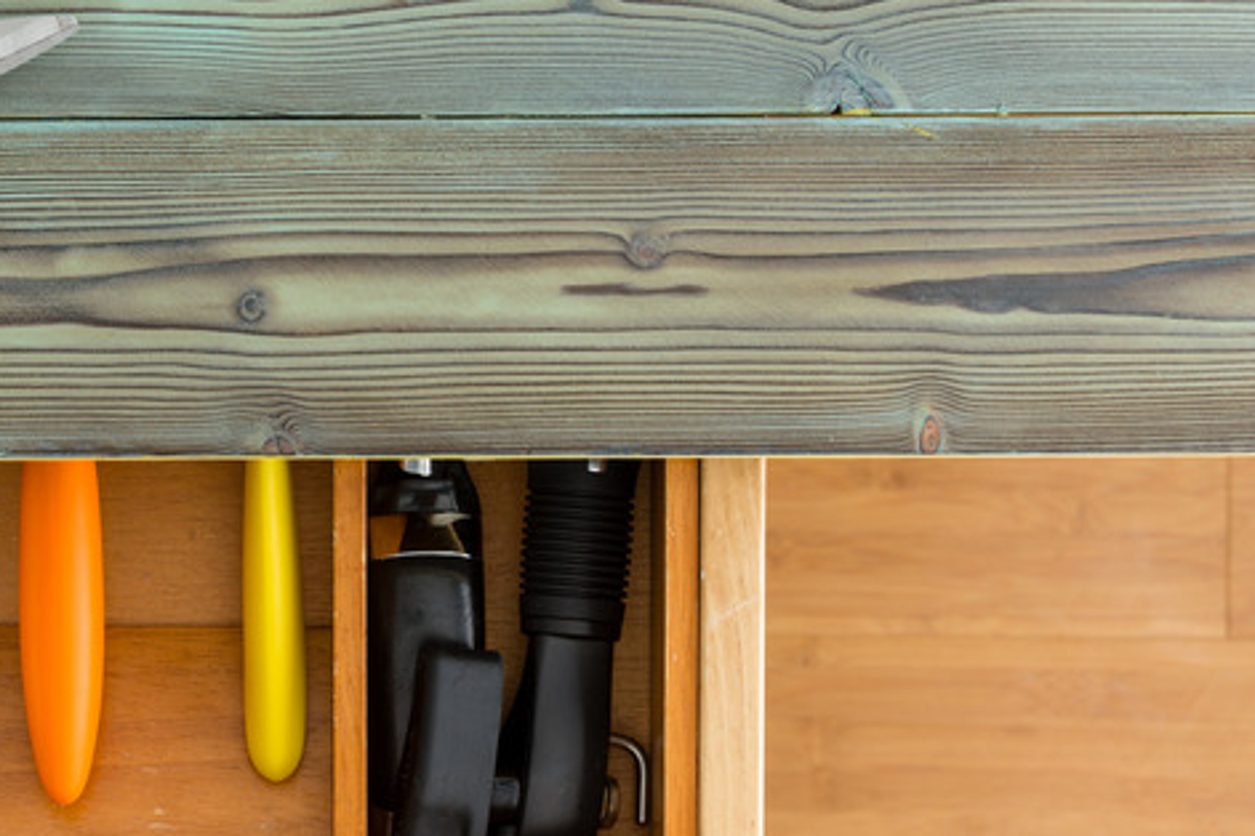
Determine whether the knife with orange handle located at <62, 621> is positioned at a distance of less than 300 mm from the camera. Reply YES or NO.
NO
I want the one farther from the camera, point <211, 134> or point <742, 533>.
point <742, 533>
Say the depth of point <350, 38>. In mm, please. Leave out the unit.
645
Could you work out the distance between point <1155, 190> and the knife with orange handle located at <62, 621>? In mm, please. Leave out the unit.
350
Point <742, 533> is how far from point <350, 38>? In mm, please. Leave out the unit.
213
